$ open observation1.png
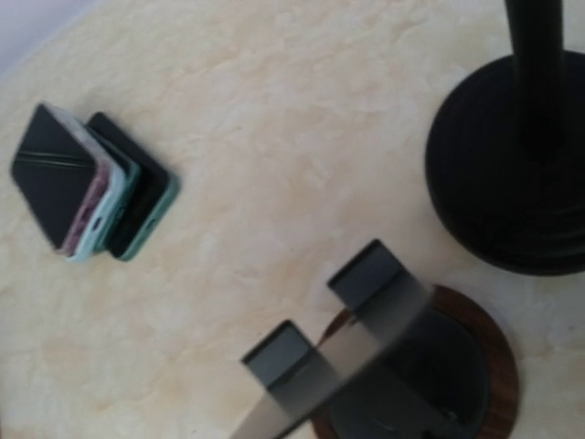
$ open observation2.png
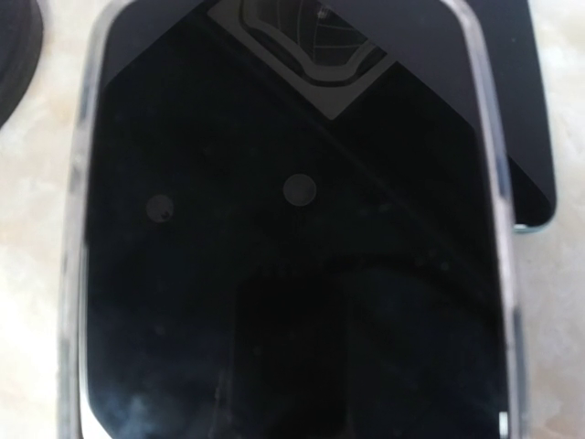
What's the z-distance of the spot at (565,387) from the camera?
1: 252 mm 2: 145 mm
2
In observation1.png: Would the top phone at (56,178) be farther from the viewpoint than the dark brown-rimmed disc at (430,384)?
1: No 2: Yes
2
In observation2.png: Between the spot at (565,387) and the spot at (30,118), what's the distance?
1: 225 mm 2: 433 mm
1
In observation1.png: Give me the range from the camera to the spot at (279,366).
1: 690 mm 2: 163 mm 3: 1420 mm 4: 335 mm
2
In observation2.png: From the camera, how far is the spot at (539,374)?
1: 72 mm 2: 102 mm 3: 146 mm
3
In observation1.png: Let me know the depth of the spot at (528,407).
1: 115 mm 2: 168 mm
2
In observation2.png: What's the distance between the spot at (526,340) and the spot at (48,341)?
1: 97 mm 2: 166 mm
2
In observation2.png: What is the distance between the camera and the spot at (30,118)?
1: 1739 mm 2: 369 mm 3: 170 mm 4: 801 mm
3
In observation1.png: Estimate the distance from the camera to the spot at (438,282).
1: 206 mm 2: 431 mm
1
